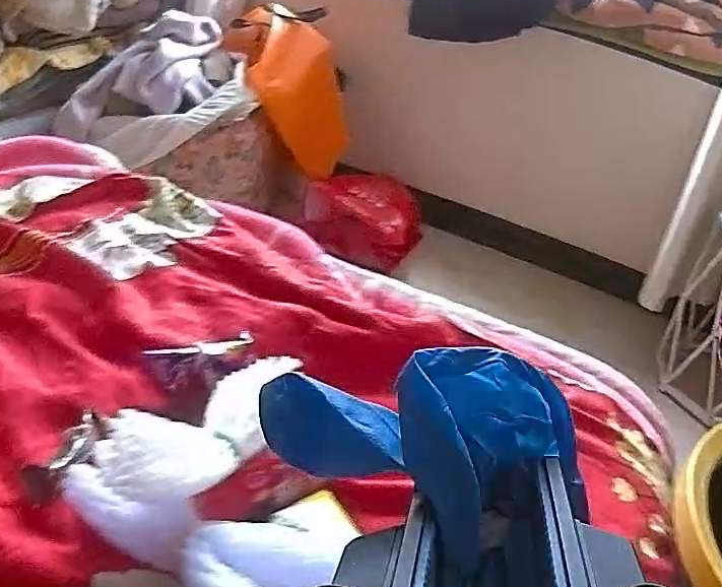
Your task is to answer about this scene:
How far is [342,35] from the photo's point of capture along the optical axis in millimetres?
1713

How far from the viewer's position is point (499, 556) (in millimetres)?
102

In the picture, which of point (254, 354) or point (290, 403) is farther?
point (254, 354)

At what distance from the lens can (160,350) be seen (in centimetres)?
36.0

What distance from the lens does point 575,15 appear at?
54.05 inches

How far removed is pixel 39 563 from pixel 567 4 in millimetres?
1544

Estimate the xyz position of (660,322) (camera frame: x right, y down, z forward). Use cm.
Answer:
(78.7, 7.0, 151.9)

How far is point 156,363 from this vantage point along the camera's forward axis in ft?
1.172

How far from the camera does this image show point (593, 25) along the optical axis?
1.364 m

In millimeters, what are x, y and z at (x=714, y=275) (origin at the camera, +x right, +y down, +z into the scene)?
(748, -48, 1185)

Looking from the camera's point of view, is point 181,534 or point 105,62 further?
point 105,62

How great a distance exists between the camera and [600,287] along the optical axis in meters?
1.641

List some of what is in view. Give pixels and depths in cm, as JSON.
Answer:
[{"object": "crumpled blue plastic bag", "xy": [480, 425], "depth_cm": 11.2}, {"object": "yellow bin", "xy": [694, 506], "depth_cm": 32.2}, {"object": "purple wrapper", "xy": [196, 359], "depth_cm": 36.8}]

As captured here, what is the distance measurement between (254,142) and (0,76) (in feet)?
2.416

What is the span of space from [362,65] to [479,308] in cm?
78.2

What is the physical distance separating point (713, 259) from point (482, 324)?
0.911m

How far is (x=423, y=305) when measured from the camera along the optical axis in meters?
0.492

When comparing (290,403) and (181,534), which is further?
(181,534)
